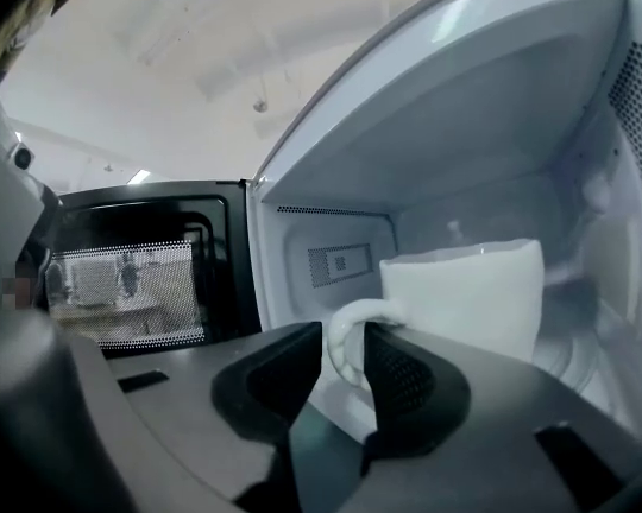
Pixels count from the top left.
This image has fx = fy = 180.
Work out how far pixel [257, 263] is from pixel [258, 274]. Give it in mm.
Approximately 13 mm.
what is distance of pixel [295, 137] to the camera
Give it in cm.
Approximately 11.7 cm.
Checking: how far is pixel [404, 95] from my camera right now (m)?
Approximately 0.057 m.
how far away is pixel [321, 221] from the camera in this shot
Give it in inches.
Approximately 9.8 in.
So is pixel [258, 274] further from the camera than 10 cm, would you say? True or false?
True.
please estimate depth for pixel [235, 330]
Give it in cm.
Approximately 18.6 cm.
